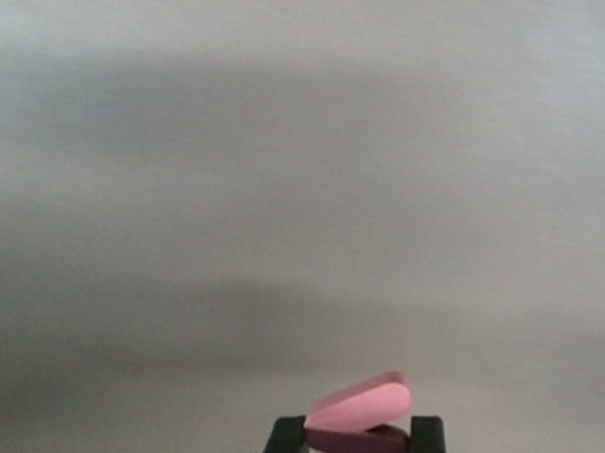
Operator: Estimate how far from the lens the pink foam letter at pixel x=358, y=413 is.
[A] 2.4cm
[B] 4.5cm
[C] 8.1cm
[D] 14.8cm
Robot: D
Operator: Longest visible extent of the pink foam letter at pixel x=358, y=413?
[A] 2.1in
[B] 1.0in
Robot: B
